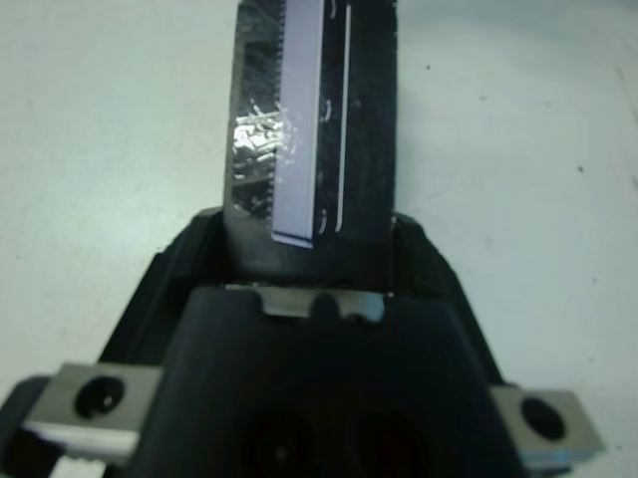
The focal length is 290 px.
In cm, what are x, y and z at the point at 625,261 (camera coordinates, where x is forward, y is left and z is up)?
(13.6, -15.6, -1.0)

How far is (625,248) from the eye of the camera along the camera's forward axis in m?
0.138

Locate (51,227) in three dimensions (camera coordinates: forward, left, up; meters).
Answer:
(0.126, 0.108, 0.006)

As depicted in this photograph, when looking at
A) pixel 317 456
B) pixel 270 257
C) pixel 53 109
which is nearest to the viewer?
pixel 317 456

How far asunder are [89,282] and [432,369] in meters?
0.130

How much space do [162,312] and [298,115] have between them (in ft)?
0.253

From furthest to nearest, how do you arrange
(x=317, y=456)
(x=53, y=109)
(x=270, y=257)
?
1. (x=53, y=109)
2. (x=270, y=257)
3. (x=317, y=456)

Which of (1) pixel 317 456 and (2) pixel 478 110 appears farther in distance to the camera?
(2) pixel 478 110

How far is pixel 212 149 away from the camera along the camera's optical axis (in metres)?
0.139

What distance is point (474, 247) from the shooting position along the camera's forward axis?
133mm

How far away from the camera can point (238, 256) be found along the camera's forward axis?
0.322 ft

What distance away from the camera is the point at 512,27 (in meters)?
0.164

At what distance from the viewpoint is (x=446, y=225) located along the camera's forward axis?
13.5 cm

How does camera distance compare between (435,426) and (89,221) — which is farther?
(89,221)

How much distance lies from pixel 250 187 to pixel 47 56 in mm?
146

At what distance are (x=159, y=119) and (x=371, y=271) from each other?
12.3 cm

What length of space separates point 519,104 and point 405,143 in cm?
6.9

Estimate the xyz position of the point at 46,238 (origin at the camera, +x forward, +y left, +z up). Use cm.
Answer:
(12.4, 10.9, 0.1)

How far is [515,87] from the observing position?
0.155m

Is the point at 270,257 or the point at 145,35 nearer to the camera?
the point at 270,257

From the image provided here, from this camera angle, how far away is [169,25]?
15.5 cm

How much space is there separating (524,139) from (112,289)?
0.205 meters

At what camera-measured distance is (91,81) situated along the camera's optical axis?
0.146 m
